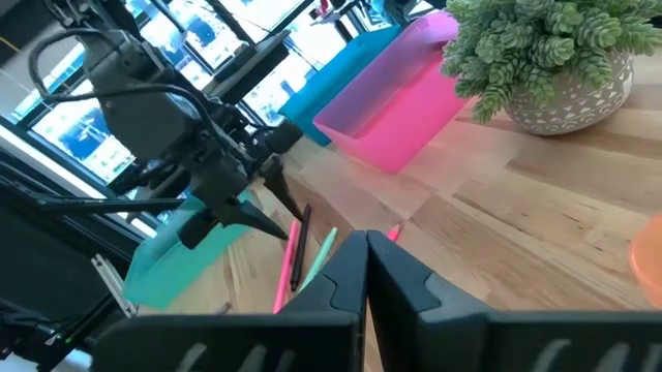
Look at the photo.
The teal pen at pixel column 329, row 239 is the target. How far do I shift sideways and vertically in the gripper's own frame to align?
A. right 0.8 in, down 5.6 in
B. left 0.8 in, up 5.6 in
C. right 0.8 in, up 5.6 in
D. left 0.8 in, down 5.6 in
D
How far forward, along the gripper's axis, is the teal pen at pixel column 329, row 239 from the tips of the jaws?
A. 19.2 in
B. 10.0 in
B
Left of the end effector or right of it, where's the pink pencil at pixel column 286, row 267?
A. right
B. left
B
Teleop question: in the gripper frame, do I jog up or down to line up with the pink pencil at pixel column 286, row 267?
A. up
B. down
B
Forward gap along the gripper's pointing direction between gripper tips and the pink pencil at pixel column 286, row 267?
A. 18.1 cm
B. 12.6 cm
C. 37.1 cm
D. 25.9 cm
D
